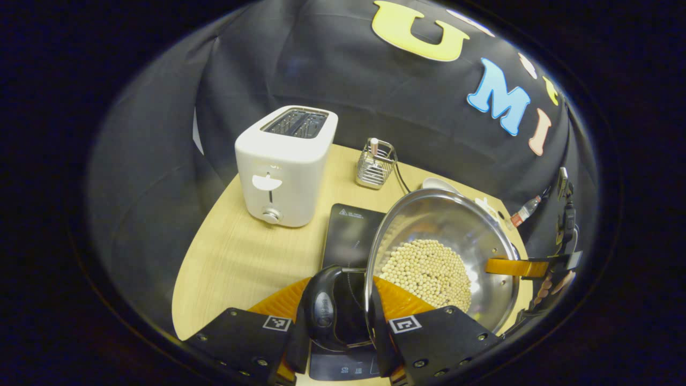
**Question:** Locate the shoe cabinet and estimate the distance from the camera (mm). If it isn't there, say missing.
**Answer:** missing

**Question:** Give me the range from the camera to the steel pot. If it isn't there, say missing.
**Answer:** The range from the camera to the steel pot is 233 mm.

